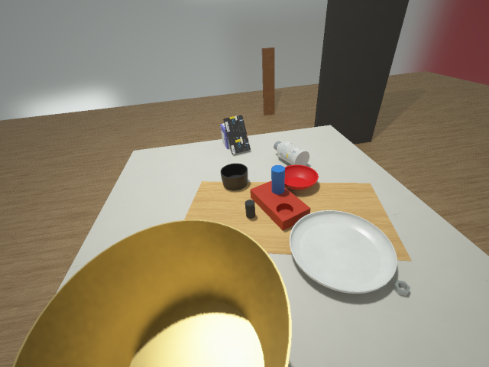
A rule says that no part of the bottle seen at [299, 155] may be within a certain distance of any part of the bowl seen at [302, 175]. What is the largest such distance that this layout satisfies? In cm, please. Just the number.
1.2
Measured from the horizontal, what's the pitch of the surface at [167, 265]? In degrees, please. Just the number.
81
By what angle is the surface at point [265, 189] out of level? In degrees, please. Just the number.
0
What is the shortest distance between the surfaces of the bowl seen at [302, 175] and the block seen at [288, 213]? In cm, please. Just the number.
0.7
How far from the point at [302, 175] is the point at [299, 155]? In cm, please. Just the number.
5.9
